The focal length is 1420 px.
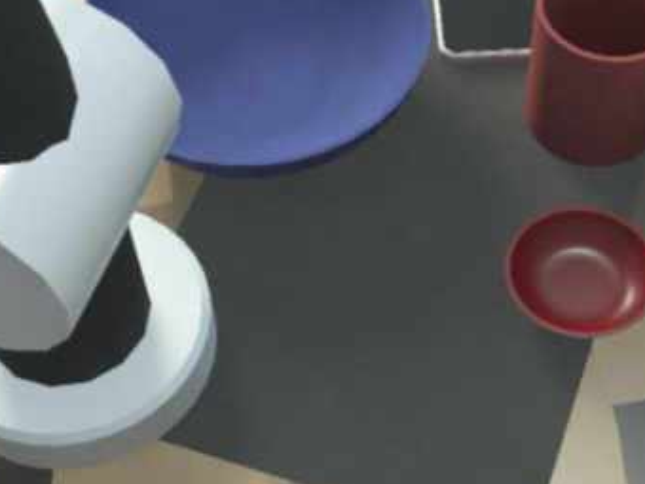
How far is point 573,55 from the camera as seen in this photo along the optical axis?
73.6cm

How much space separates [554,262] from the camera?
2.508 ft

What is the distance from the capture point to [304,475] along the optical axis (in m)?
0.707

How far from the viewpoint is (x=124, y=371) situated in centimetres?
70.5

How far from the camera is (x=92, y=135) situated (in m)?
0.591

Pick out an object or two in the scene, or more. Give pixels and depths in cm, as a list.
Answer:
- mug (596, 90): 74.9 cm
- bowl (272, 33): 86.6 cm
